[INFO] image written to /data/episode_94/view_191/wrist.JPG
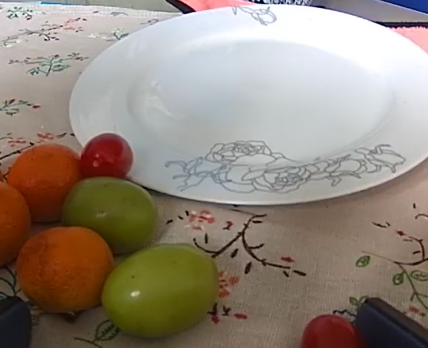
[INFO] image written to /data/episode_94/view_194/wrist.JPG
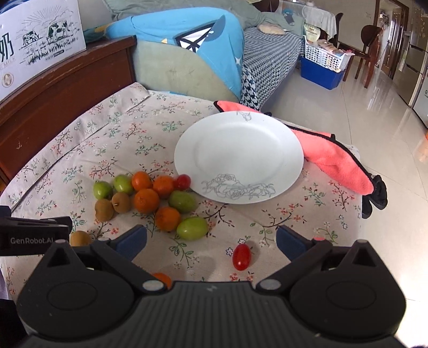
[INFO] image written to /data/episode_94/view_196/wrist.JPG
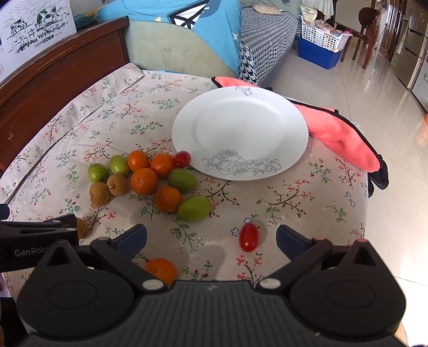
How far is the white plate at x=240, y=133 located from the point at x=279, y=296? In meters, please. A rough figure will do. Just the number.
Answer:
0.27
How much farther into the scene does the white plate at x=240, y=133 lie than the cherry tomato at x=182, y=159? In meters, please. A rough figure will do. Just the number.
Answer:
0.06
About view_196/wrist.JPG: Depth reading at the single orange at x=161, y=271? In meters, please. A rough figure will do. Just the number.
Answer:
0.17
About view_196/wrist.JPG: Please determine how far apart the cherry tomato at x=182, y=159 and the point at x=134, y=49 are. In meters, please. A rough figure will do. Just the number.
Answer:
0.45
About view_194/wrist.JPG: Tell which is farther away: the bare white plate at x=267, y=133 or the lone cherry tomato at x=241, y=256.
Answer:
bare white plate
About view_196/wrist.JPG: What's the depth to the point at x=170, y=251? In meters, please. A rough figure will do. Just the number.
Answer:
0.20
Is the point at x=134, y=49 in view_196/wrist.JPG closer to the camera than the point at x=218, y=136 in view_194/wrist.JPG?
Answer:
no
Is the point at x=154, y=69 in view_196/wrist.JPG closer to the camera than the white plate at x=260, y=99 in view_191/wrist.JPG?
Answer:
no
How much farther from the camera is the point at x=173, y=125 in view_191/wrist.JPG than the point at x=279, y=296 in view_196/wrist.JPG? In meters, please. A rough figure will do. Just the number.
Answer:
0.20
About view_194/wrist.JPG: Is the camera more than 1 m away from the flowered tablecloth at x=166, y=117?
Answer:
no
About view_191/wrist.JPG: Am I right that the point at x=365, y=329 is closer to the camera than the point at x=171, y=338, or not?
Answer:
yes
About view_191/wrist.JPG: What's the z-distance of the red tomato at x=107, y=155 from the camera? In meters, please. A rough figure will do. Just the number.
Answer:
0.19
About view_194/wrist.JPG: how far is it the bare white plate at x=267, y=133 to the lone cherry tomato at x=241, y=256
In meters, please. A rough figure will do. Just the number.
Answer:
0.22
